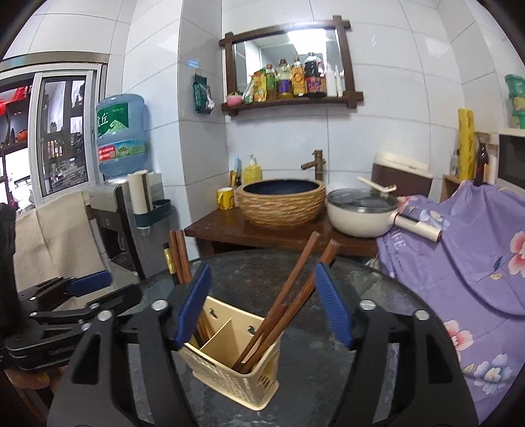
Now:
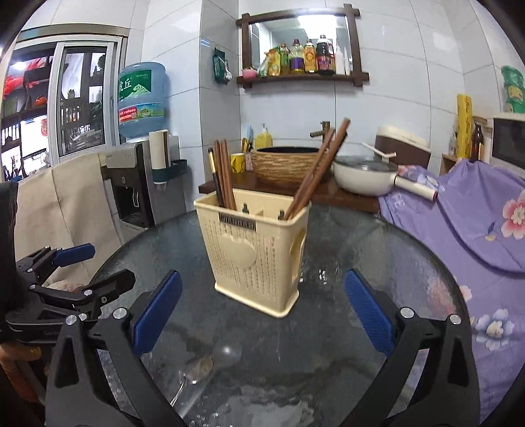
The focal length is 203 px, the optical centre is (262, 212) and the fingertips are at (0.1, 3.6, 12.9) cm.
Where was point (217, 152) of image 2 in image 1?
[173, 244]
